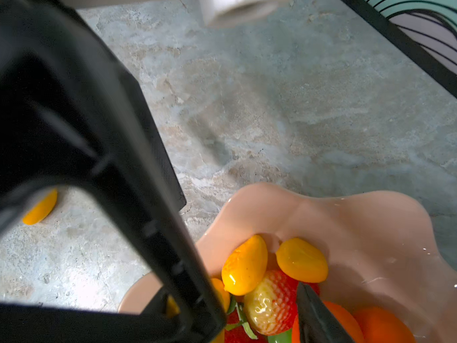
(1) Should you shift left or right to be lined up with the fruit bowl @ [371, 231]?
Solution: Right
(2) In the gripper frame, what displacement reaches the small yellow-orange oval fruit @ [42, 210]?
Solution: Left by 17.4 cm, down by 3.4 cm, forward by 10.4 cm
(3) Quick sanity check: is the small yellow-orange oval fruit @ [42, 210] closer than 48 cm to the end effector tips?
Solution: Yes
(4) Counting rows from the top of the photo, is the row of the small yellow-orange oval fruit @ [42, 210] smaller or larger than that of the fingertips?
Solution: Smaller
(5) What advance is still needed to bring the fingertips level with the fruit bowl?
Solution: 5.8 cm
